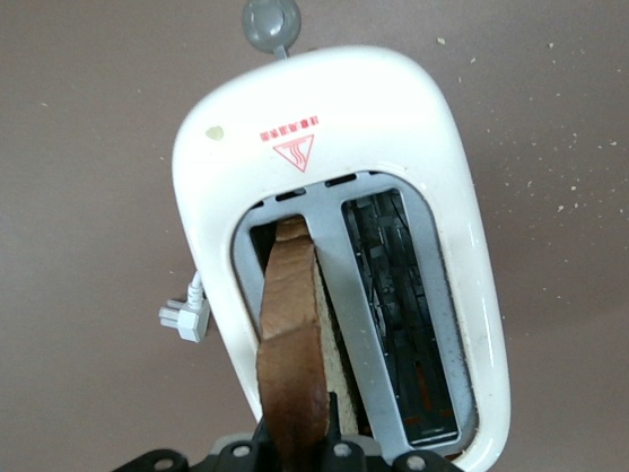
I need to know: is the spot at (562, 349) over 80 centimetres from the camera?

no

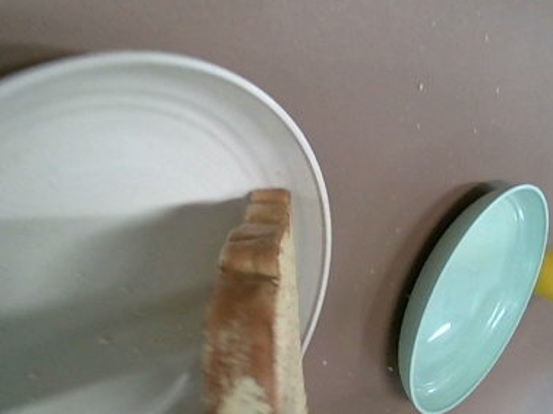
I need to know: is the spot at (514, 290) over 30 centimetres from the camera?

yes

